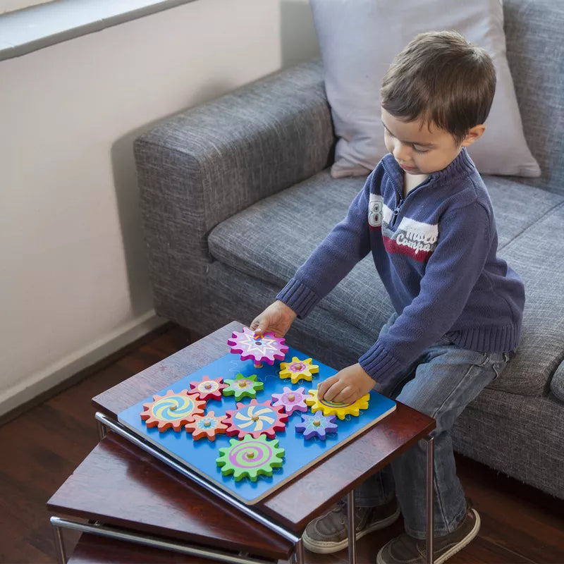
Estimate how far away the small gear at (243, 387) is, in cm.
200.4
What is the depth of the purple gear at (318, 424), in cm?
191.4
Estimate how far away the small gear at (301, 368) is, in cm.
203.4
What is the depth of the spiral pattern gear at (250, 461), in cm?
186.5
